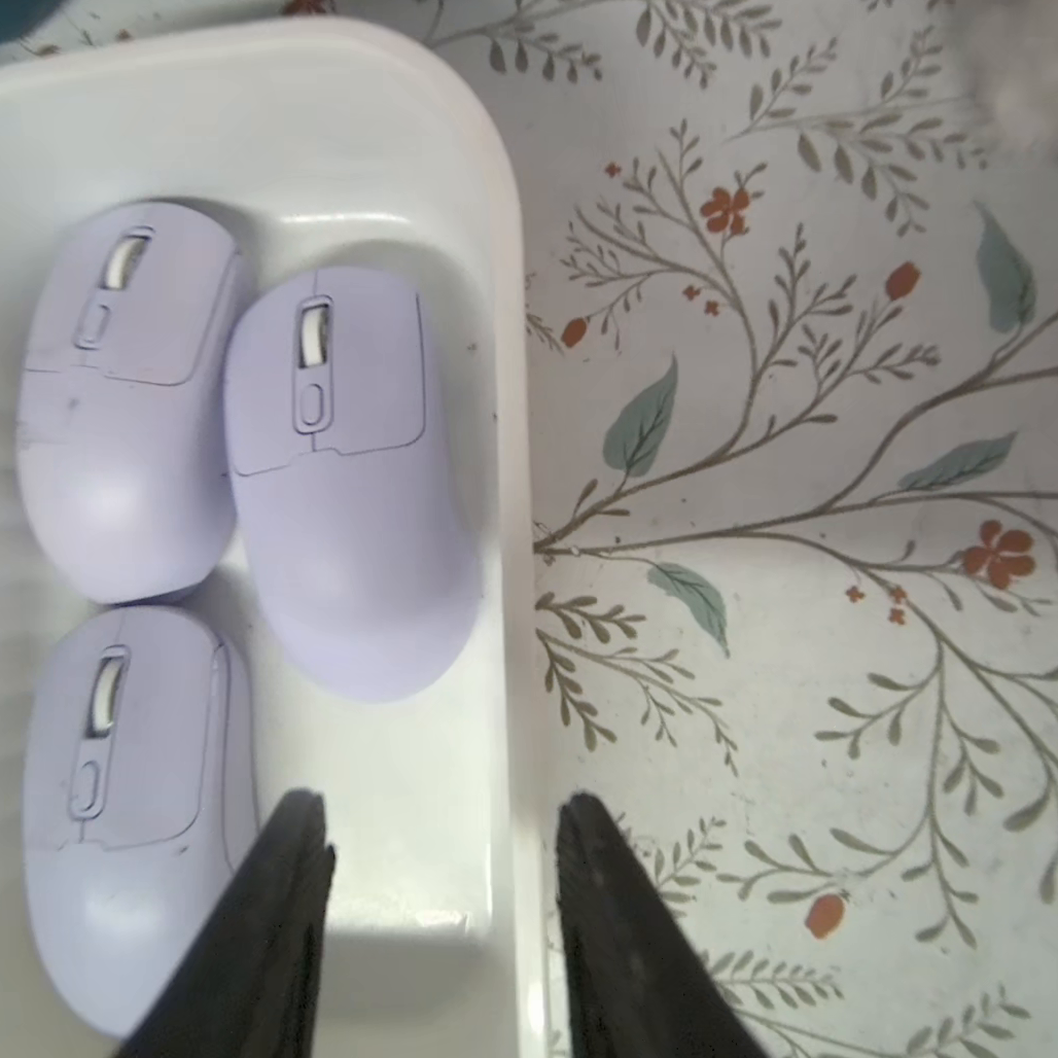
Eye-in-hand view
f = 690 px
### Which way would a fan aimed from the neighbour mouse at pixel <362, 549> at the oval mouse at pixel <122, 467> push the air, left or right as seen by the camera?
Left.

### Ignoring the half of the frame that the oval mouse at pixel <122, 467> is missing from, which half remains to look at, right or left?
Left.

